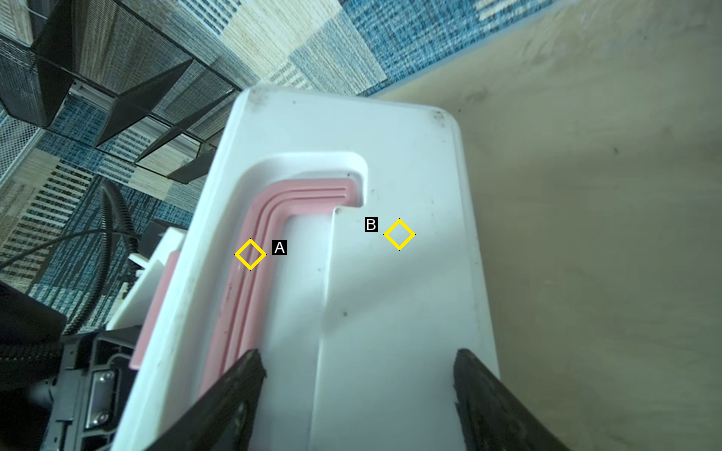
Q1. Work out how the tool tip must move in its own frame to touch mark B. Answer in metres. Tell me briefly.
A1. Estimate: 0.020m right, 0.033m up and 0.035m forward.

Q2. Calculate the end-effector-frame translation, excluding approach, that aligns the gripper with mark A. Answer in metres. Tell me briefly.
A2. You'd go 0.047m left and 0.023m up.

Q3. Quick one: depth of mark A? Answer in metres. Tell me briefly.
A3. Roughly 0.117m from the viewpoint.

